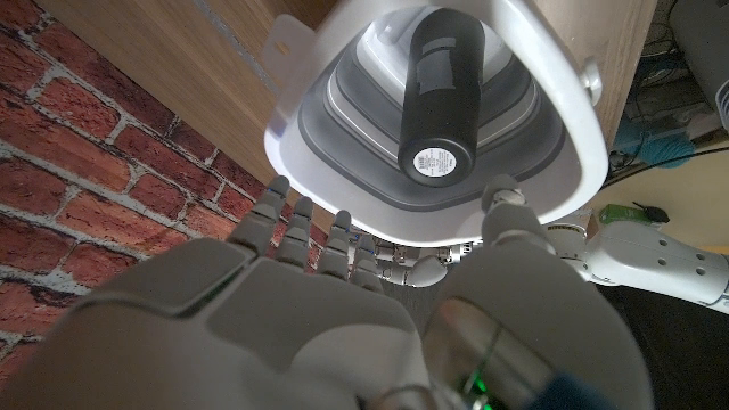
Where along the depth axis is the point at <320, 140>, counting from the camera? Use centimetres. 28.1 centimetres.
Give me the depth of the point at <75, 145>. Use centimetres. 41.3 centimetres.
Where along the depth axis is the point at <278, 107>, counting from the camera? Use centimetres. 18.0 centimetres.
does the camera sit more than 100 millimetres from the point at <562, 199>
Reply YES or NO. YES.
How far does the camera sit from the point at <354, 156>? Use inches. 12.1 inches.
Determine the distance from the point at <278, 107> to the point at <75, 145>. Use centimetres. 47.7 centimetres.
